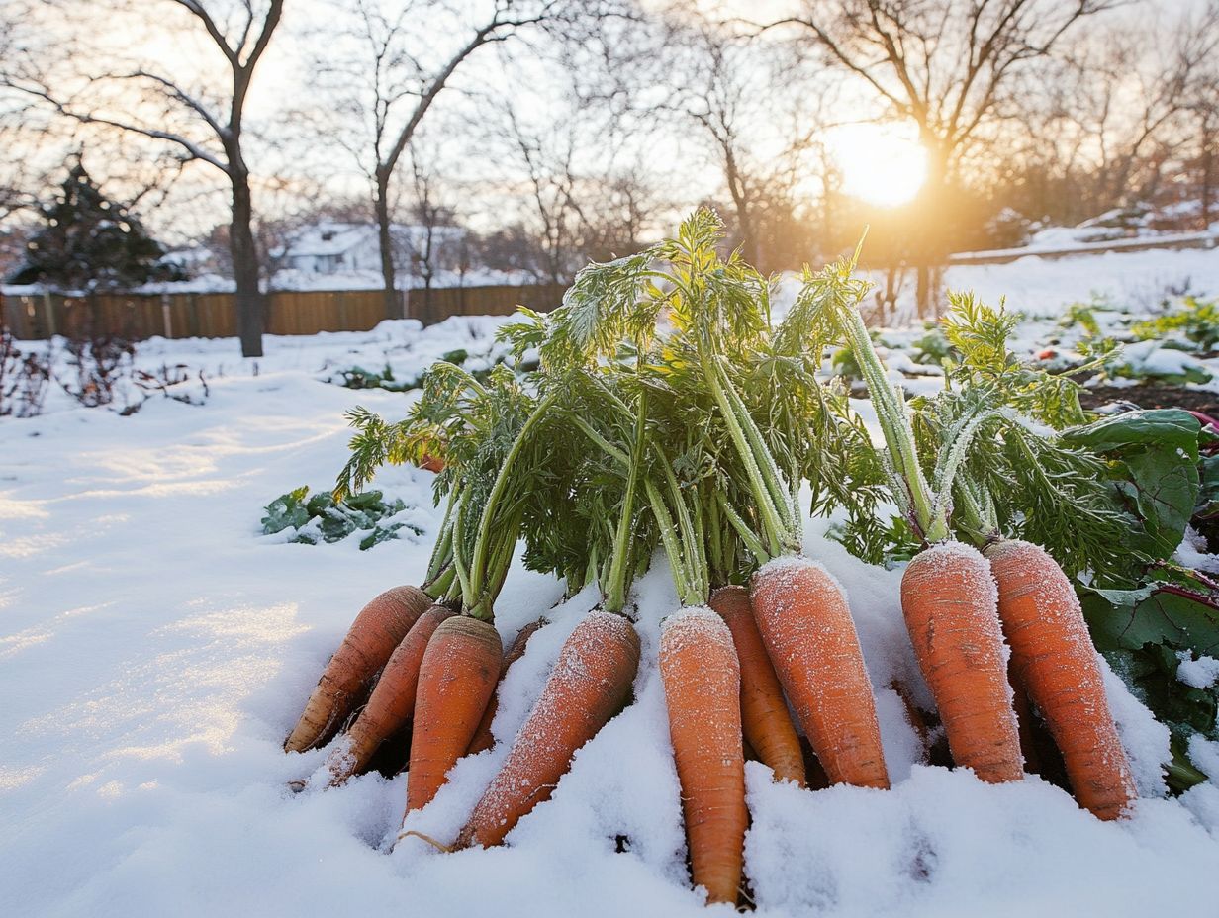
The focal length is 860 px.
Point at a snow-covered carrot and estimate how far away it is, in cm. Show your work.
Position in the image: (939, 568)
Edge pixels: (851, 261), (1001, 780)
Size in the image = sqrt((1001 - 851)**2 + (780 - 261)**2) = 540 px
Physical size ~ 31.4 cm
Distance = focal length * physical size / size in the image = 860 * 31.4 / 540 = 50.0 cm
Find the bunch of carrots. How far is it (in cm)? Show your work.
Position in the image: (729, 539)
Edge pixels: (339, 491), (1119, 520)
Size in the image = sqrt((1119 - 339)**2 + (520 - 491)**2) = 781 px
Physical size ~ 49.4 cm
Distance = focal length * physical size / size in the image = 860 * 49.4 / 781 = 54.4 cm
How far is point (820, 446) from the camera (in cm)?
56.4
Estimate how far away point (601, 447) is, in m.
0.566
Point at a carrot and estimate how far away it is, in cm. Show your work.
Position in the image: (707, 744)
Edge pixels: (695, 607), (721, 900)
Size in the image = sqrt((721 - 695)**2 + (900 - 607)**2) = 294 px
Physical size ~ 16.6 cm
Distance = focal length * physical size / size in the image = 860 * 16.6 / 294 = 48.6 cm
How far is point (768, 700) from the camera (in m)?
0.513
